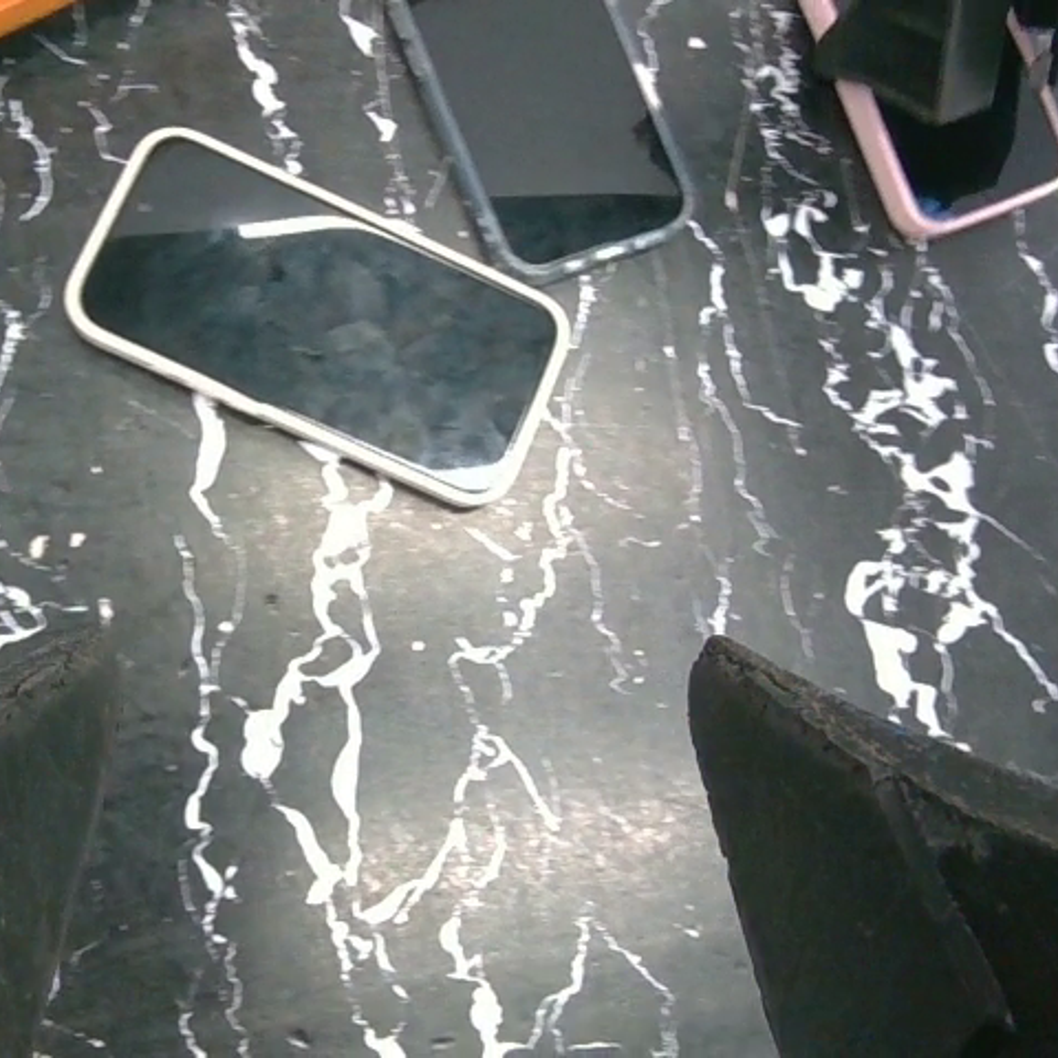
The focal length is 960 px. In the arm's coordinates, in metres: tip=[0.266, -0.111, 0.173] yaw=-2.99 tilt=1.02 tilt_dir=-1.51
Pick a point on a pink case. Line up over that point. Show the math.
Pink case: at (918, 225)
Where the gripper would land: (330, 660)
Offset right in the image ~ 0.210 m
Offset up in the image ~ 0.159 m
Image right, in the arm's axes = (cos(yaw), sin(yaw)) = (cos(-2.99), sin(-2.99)) = (-0.989, -0.151)
Image up, in the arm's axes = (-sin(yaw), cos(yaw)) = (0.151, -0.989)
Move = offset right * image right + offset up * image up = 0.210 * (-0.989, -0.151) + 0.159 * (0.151, -0.989) = (-0.184, -0.189) m
Target = tip + move = (0.266, -0.111) + (-0.184, -0.189) = (0.082, -0.300) m
Distance to move = sqrt((-0.184)**2 + (-0.189)**2) = 0.264 m
Lined up before moving (within 0.02 m)? 0.264 >= 0.02, so no
